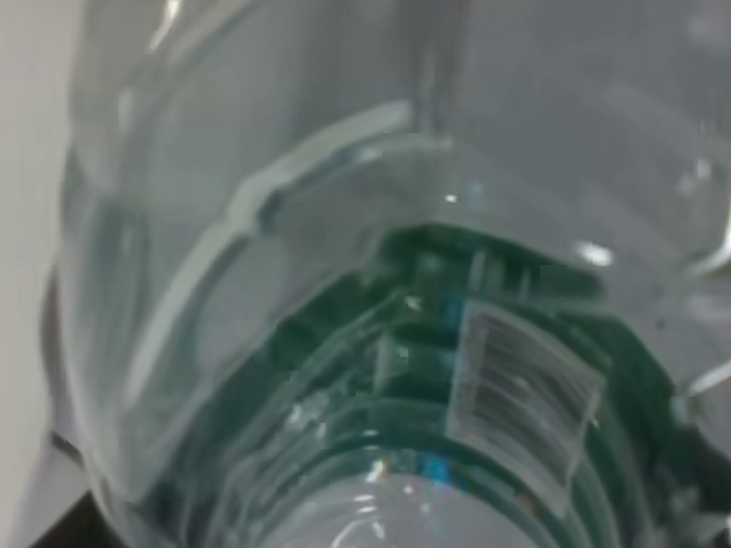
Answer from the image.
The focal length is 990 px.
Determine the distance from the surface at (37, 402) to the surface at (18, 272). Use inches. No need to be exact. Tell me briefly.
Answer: The straight-line distance between the surface at (37, 402) and the surface at (18, 272) is 2 inches.
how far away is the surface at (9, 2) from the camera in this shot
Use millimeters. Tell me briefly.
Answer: The distance between the lens and the surface at (9, 2) is 212 millimeters.
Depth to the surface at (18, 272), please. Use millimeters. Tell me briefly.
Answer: Seen from the camera, the surface at (18, 272) lies at a depth of 259 millimeters.
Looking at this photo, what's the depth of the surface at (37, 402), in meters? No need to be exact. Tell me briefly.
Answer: The depth of the surface at (37, 402) is 0.30 meters.
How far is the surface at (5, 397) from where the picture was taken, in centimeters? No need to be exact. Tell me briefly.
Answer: The surface at (5, 397) has a depth from the camera of 28 centimeters.
